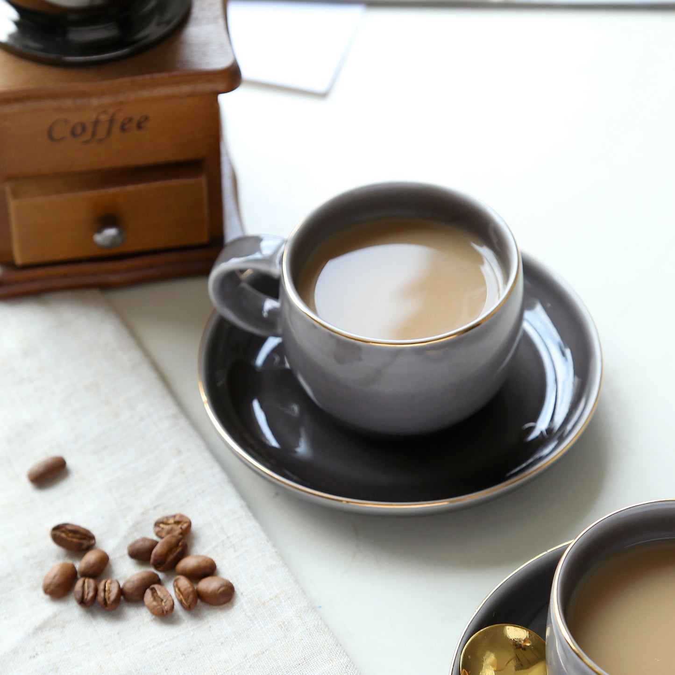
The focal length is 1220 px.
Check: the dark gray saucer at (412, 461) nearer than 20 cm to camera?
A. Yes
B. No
B.
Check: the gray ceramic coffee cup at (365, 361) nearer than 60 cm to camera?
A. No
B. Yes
B.
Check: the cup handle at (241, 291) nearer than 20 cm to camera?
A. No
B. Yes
A.
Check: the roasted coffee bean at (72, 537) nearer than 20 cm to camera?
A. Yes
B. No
B.
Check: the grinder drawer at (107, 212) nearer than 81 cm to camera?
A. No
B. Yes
B.
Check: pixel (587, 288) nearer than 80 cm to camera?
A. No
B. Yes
B.
